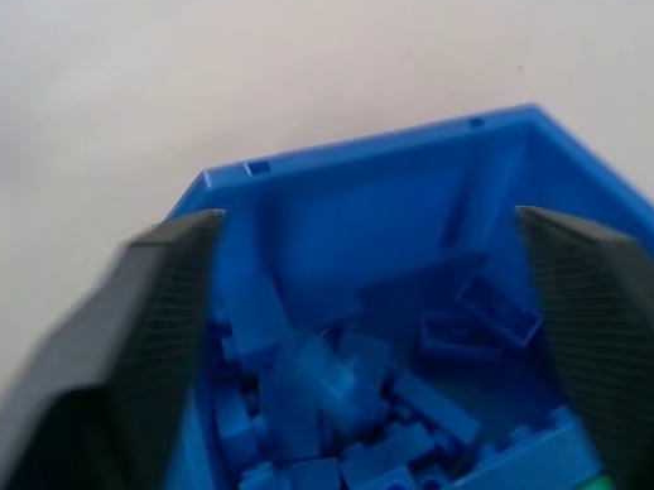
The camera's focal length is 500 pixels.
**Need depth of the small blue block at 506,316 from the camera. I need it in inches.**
Around 8.1 in

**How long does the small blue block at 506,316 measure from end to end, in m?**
Around 0.033 m

